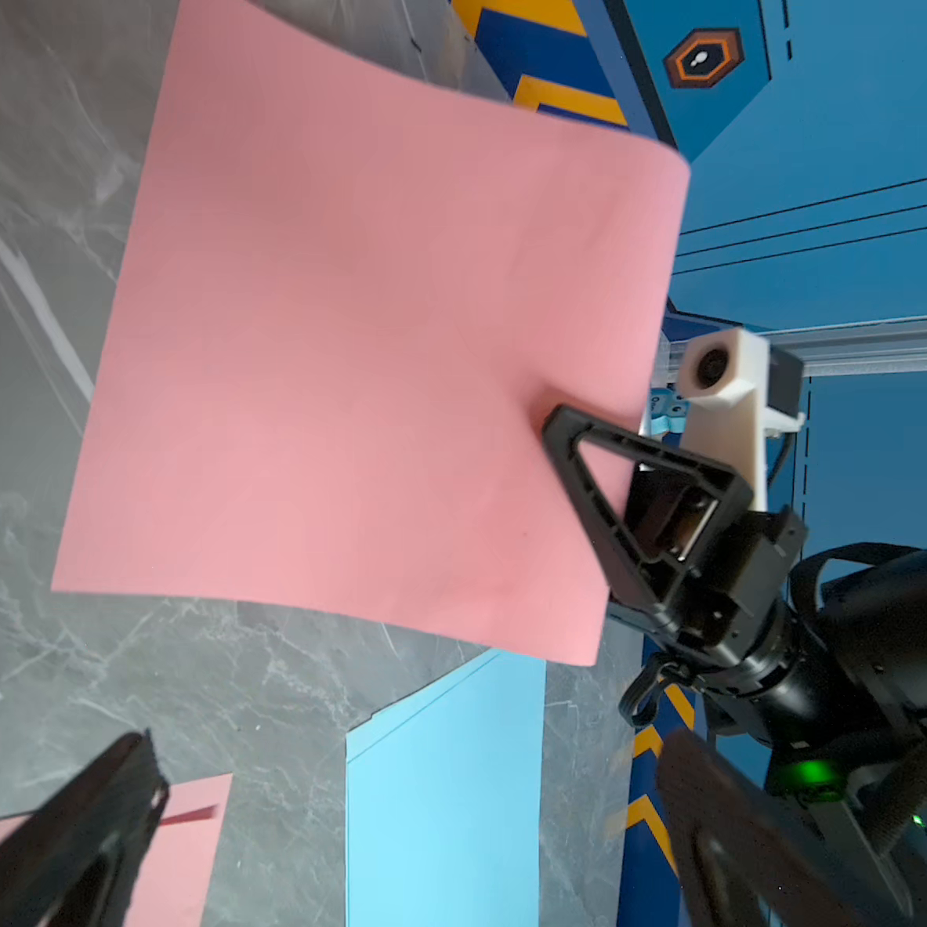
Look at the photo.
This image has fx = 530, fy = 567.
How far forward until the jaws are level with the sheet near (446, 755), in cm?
15.7 cm
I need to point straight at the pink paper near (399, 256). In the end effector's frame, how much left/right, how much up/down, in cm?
0.5 cm to the left / 6.0 cm up
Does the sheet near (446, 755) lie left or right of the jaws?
Right
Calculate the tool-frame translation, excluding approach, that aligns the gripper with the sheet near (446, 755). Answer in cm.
2.2 cm to the right / 21.9 cm down
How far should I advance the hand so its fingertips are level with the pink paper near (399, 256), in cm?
17.0 cm
